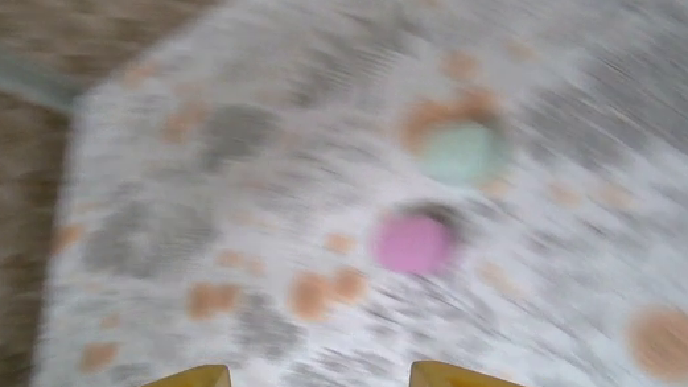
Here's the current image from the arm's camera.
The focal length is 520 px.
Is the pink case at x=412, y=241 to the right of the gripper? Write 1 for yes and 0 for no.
1
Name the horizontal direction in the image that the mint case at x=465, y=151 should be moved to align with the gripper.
left
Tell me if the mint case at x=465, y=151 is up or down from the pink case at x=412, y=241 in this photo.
up
